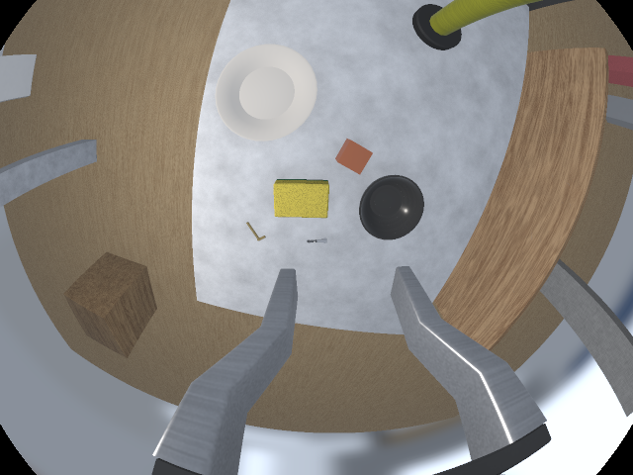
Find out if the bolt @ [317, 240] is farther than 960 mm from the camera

No.

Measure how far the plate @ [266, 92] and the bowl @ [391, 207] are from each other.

28.8 cm.

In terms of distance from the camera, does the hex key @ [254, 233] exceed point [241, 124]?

Yes.

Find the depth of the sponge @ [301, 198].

35.5 cm.

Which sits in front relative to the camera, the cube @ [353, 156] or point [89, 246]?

The cube @ [353, 156].

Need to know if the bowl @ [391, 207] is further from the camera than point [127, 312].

No.

